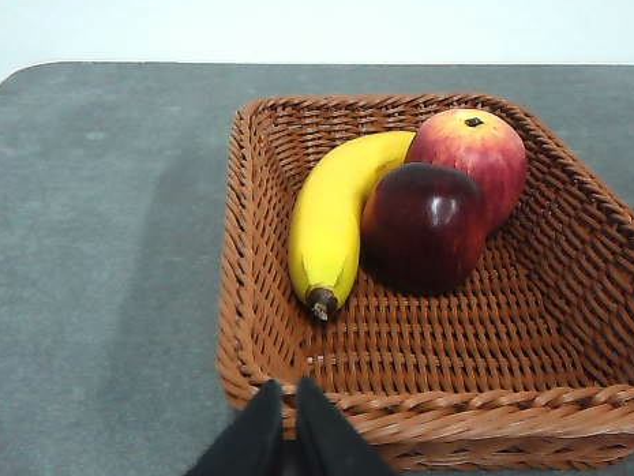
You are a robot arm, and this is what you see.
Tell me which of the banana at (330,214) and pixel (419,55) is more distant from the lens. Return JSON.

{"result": "pixel (419,55)"}

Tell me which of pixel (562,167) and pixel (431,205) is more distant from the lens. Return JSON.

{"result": "pixel (562,167)"}

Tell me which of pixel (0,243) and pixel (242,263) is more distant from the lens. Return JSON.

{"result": "pixel (0,243)"}

